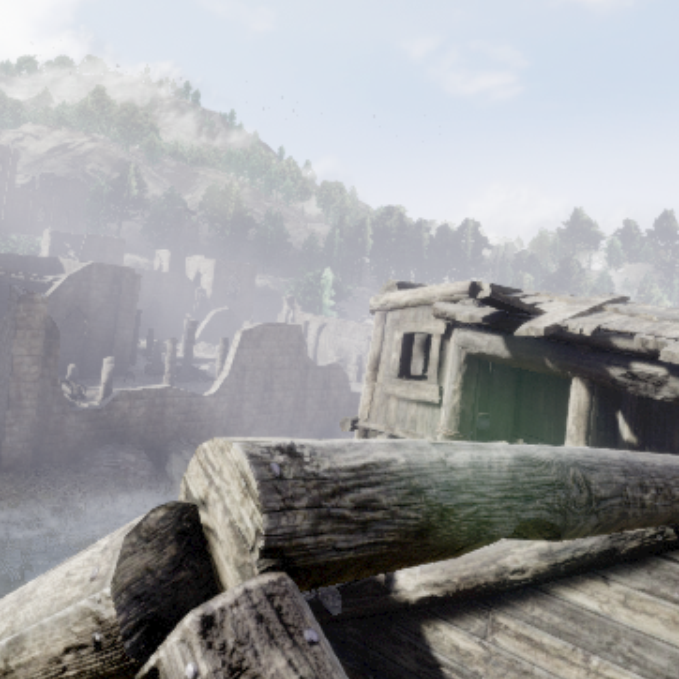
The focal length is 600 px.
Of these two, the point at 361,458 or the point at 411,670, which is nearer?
the point at 361,458

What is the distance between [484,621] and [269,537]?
5089mm

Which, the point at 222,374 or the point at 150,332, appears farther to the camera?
the point at 150,332

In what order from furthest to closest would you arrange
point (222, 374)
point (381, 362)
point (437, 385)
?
1. point (222, 374)
2. point (381, 362)
3. point (437, 385)

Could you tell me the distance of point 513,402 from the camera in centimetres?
1277

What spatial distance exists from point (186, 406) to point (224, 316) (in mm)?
26294

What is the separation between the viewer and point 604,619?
5552 mm

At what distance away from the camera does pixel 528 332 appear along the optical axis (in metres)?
9.45

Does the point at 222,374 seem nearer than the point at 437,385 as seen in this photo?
No

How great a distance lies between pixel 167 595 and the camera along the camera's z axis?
5.62 ft

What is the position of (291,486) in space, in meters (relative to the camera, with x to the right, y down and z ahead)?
(-0.15, 0.42, 1.83)

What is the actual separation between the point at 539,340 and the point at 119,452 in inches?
876

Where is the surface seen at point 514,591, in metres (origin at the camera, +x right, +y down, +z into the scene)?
(1.53, 2.21, 6.01)

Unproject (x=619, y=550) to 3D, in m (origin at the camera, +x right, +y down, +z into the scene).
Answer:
(2.22, 1.64, 5.42)

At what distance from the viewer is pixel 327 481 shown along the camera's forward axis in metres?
1.94

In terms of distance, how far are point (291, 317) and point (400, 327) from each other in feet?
140

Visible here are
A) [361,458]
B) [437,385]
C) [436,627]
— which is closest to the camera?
[361,458]

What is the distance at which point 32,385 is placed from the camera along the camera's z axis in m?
24.3

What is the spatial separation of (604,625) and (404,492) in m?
4.24

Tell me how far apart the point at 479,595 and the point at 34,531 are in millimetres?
20043

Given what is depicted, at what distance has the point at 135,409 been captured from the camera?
28454 millimetres

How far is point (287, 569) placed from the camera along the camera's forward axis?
1778mm

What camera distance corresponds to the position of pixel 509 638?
6007mm
